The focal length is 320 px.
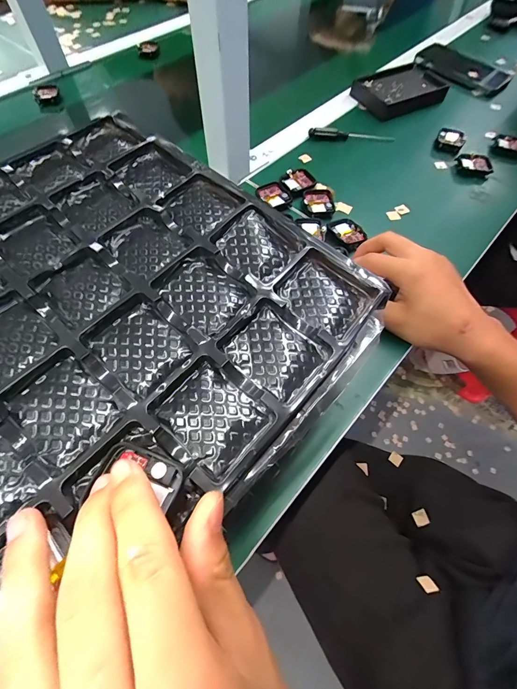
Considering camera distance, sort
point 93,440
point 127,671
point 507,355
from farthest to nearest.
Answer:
point 507,355 > point 93,440 > point 127,671

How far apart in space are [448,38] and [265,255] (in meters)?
0.887

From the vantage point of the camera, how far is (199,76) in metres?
0.340

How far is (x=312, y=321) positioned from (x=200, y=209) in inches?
4.68

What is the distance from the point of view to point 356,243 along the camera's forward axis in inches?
14.89

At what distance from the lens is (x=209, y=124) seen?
377 mm

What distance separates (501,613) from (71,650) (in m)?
0.374

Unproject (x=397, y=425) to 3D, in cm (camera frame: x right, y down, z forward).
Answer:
(43.6, 25.4, 101.1)

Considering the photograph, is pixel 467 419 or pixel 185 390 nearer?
pixel 185 390

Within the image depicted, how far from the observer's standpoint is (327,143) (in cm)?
49.6

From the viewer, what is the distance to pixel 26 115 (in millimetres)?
543

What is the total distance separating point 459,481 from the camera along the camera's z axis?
415 millimetres

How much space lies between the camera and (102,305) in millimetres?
198

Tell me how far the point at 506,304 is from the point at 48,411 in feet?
2.890

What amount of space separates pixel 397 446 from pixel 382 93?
34.25 inches

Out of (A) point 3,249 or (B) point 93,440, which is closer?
(B) point 93,440

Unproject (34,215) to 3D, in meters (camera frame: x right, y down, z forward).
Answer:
(-0.161, -0.093, 0.232)

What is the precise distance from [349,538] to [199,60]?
1.668ft

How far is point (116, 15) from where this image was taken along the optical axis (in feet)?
2.318

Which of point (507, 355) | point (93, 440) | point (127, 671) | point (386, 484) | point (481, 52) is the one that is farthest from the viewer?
point (481, 52)

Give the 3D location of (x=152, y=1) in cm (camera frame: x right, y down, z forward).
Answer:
(-24.0, -77.8, 73.3)

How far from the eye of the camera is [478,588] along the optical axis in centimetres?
32.7

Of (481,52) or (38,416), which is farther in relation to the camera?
(481,52)
